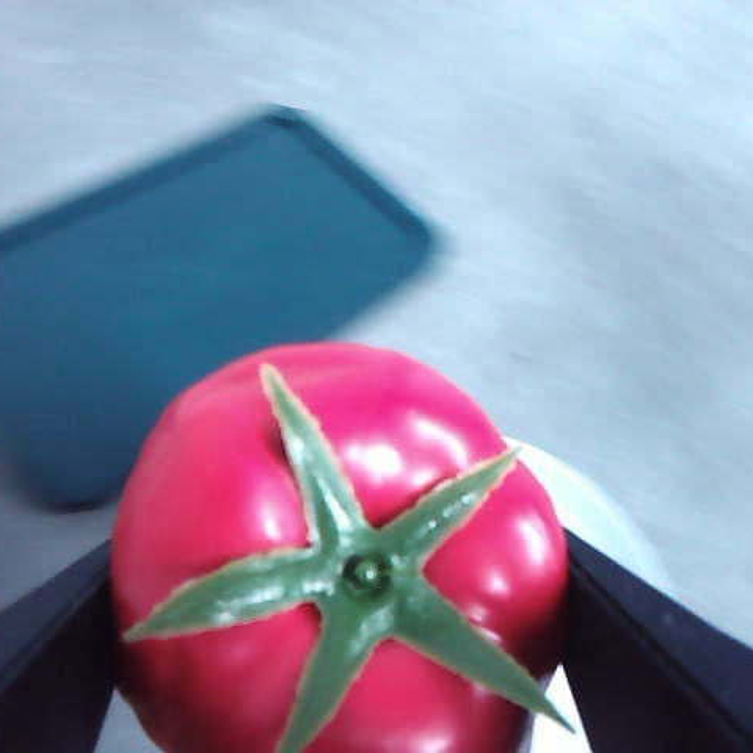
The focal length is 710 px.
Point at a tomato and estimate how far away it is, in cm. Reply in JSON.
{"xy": [214, 498], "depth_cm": 10.4}
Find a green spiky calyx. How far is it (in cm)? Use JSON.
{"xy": [371, 592], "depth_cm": 10.1}
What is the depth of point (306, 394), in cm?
11.5
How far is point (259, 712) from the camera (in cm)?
9.9
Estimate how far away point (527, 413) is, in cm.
38.9
